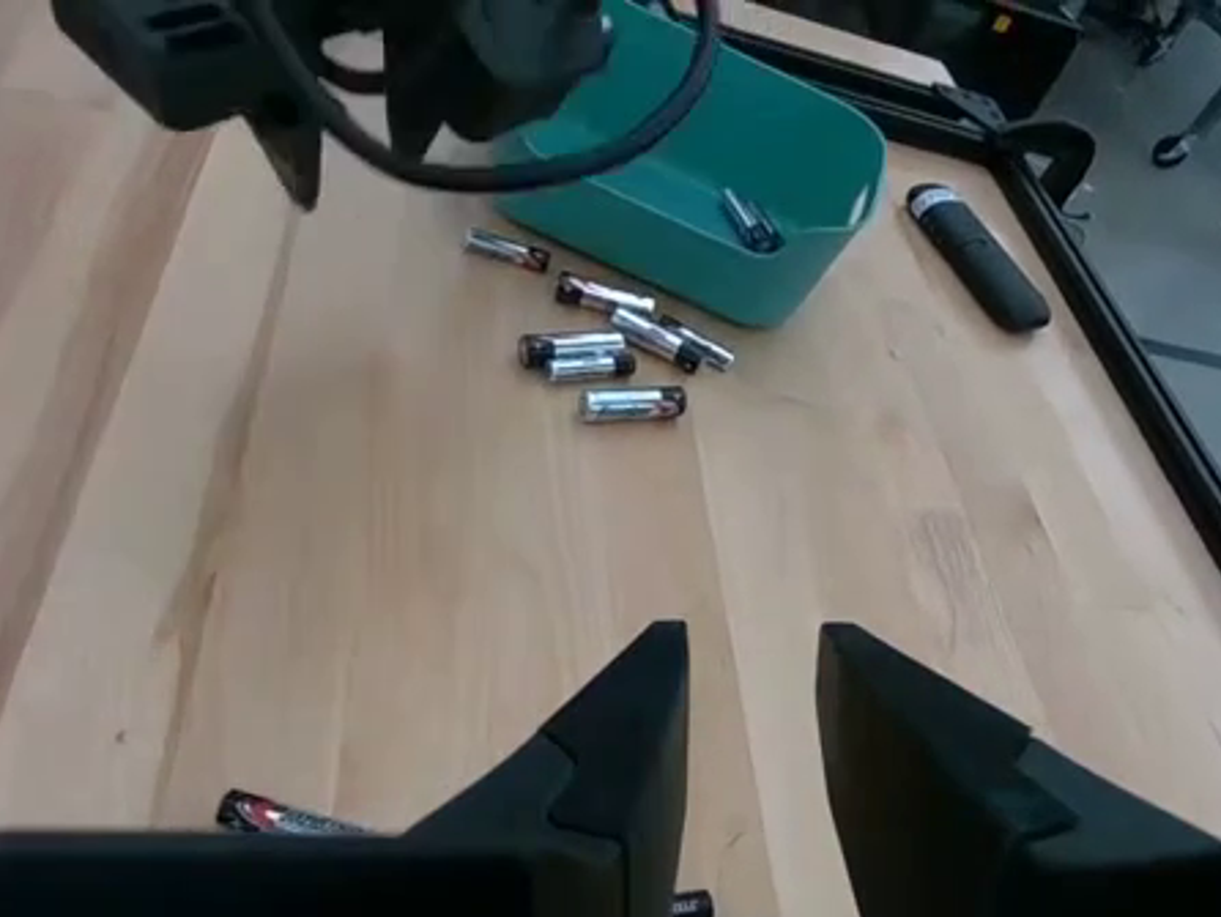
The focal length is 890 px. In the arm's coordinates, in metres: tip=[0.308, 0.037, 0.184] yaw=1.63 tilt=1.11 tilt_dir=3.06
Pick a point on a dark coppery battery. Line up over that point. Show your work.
Dark coppery battery: at (617, 406)
Spot straight below the gripper: below the image
Offset right in the image ~ 0.012 m
Offset up in the image ~ 0.238 m
Image right, in the arm's axes = (cos(yaw), sin(yaw)) = (cos(1.63), sin(1.63)) = (-0.059, 0.998)
Image up, in the arm's axes = (-sin(yaw), cos(yaw)) = (-0.998, -0.059)
Move = offset right * image right + offset up * image up = 0.012 * (-0.059, 0.998) + 0.238 * (-0.998, -0.059) = (-0.238, -0.002) m
Target = tip + move = (0.308, 0.037) + (-0.238, -0.002) = (0.070, 0.035) m
Length of the move = sqrt((-0.238)**2 + (-0.002)**2) = 0.238 m
Already lined up (within 0.02 m)? 0.238 >= 0.02, so no
